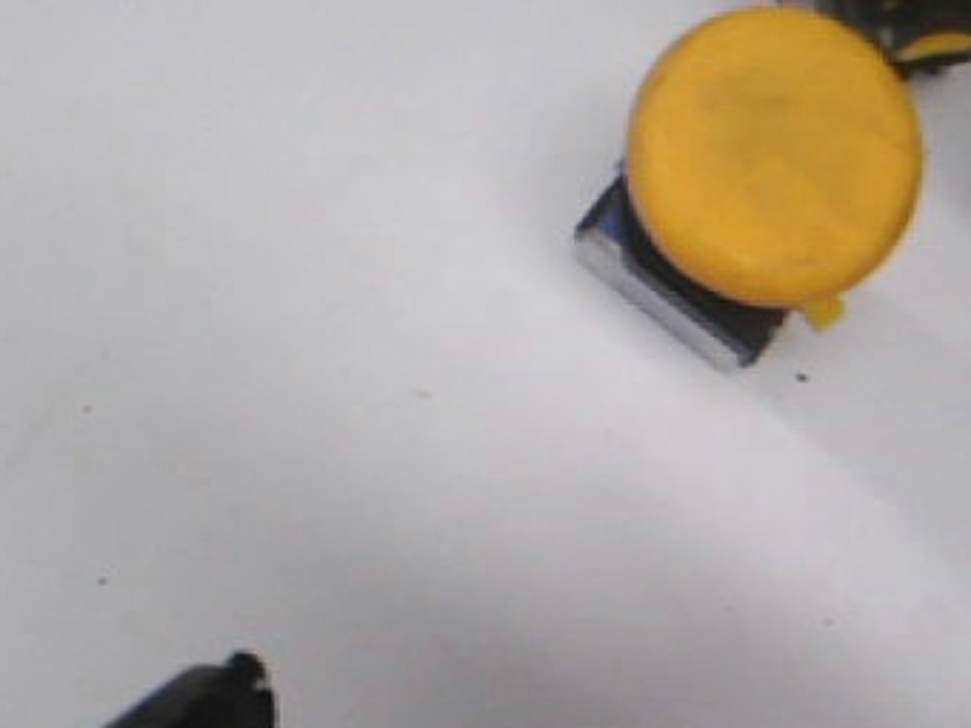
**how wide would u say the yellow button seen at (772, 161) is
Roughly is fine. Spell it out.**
four centimetres

